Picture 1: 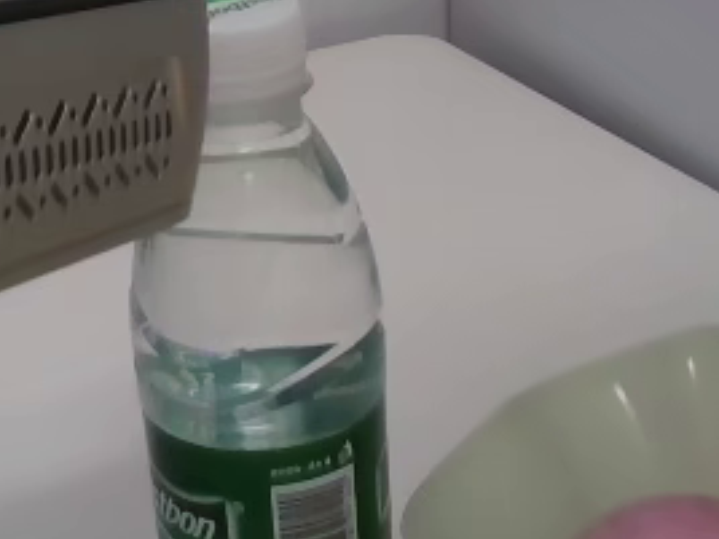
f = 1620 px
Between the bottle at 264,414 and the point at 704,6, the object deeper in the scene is the point at 704,6.
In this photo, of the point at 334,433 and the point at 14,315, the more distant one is the point at 14,315.
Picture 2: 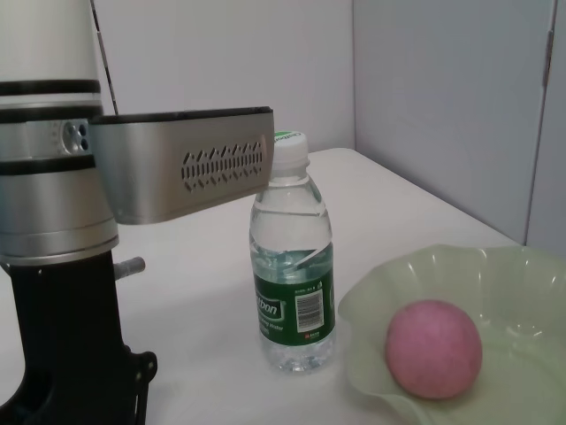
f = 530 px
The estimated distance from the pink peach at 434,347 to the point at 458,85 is 0.360 m.
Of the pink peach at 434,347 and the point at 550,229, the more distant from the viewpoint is the point at 550,229.
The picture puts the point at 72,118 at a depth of 0.249 m.
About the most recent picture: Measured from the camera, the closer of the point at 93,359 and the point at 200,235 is the point at 93,359.
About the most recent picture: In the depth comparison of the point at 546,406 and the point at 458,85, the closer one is the point at 546,406.
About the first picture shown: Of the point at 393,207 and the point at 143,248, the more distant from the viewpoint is the point at 393,207.
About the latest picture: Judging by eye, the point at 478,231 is 0.598 m from the camera.
